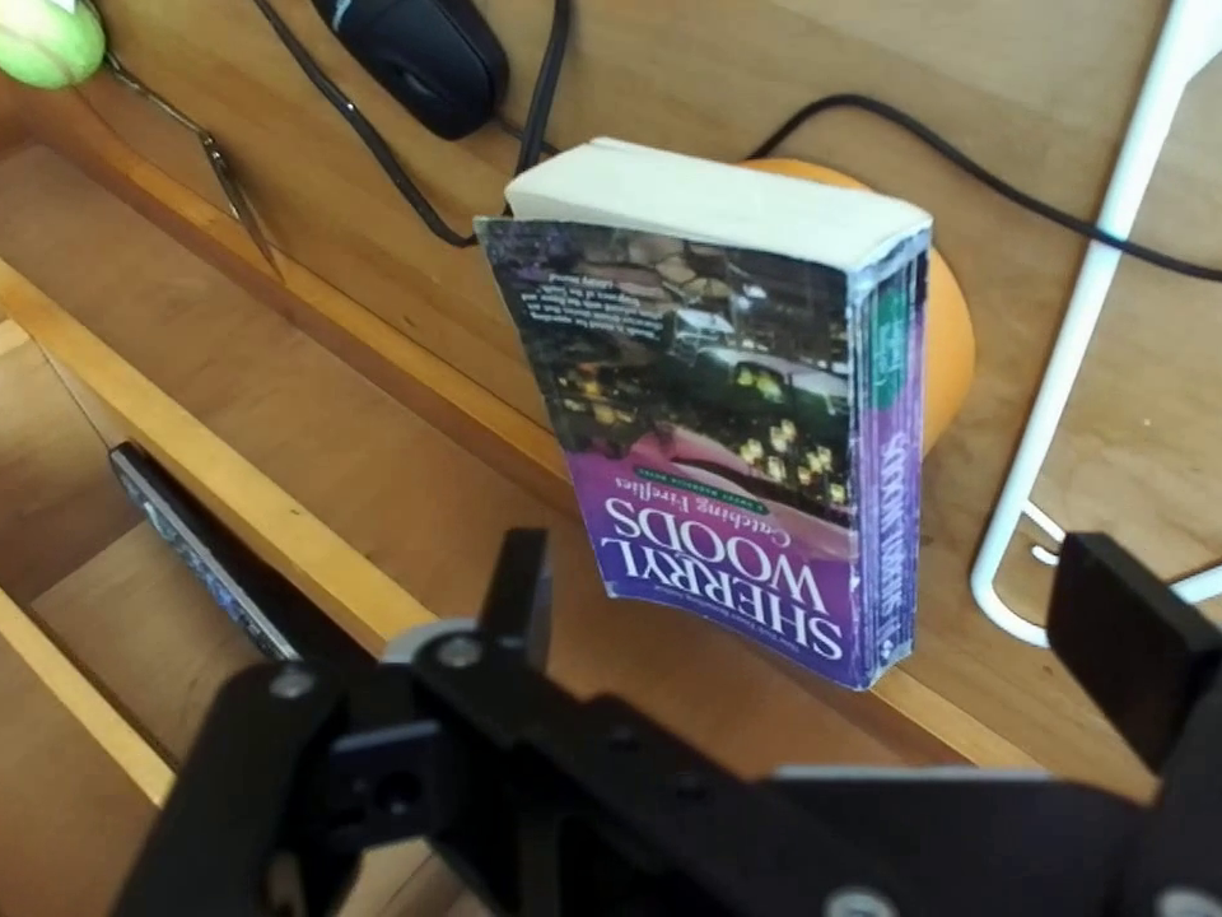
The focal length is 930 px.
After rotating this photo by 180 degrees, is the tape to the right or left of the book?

left

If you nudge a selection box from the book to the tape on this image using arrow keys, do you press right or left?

right

